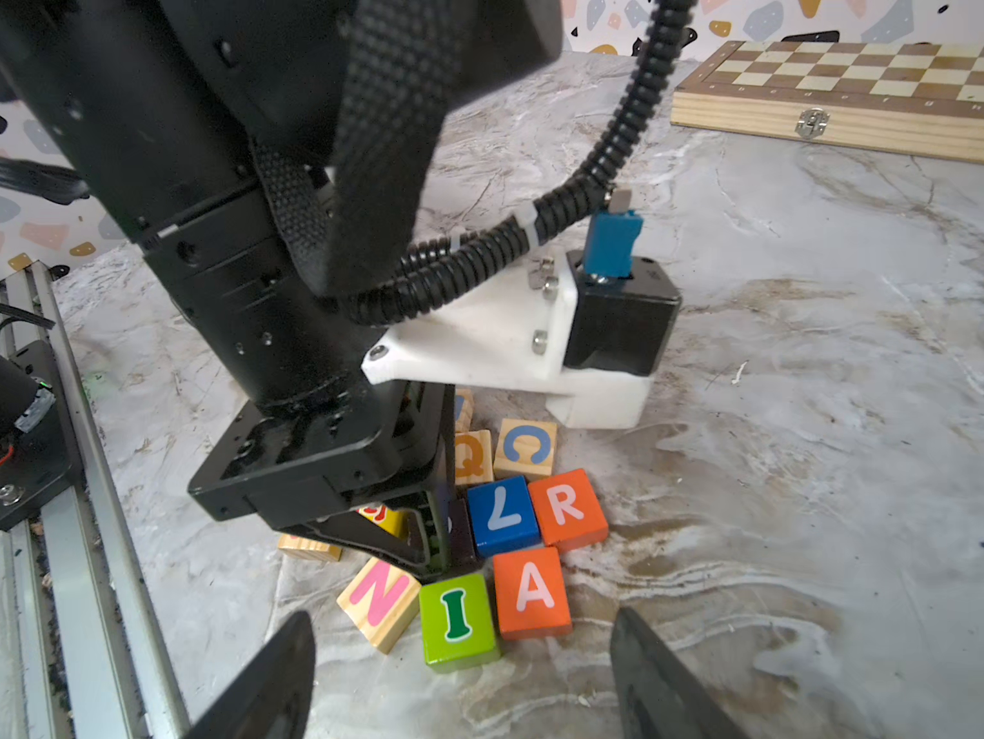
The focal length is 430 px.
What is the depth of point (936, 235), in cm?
27.8
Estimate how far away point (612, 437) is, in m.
0.236
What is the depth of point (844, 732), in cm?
15.0
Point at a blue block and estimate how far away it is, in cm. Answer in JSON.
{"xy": [500, 504], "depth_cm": 20.9}
